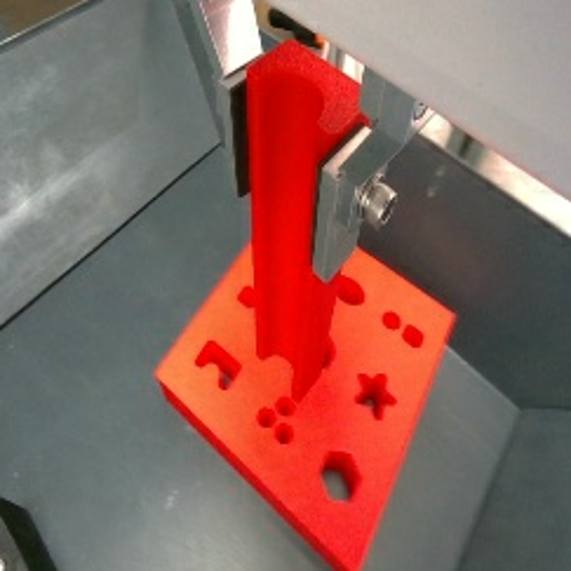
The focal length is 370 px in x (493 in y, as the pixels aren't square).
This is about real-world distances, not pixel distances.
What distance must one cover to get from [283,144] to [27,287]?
44.0 centimetres

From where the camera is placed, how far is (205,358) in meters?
0.387

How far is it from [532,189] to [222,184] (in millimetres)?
411

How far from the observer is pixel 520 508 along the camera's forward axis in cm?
34.4

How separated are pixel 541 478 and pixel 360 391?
0.582 ft

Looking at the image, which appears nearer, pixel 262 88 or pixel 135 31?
pixel 262 88

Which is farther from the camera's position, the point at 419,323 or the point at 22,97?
the point at 22,97

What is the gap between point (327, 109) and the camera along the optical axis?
122 millimetres

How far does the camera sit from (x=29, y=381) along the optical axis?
1.327ft

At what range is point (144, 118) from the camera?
51.9 centimetres

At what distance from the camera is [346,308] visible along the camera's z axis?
40.4cm

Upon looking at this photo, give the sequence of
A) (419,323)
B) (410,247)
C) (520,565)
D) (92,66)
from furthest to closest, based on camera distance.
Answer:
(92,66), (410,247), (419,323), (520,565)

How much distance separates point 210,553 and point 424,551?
20.2cm

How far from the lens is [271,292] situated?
19.3 centimetres

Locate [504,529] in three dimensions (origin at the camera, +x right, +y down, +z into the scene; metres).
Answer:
(0.200, 0.168, 0.340)

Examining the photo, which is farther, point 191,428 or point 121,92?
point 121,92

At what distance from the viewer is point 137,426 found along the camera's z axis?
38.8 cm

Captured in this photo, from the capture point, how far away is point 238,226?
0.517 meters

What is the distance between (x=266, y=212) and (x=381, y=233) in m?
0.322

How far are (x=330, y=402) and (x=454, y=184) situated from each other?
0.208m

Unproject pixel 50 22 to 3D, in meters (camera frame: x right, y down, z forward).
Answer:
(-0.302, -0.254, 0.456)

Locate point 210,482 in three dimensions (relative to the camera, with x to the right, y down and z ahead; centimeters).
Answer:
(-7.6, 15.0, 36.8)

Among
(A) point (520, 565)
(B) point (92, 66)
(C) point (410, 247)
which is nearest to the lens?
(A) point (520, 565)
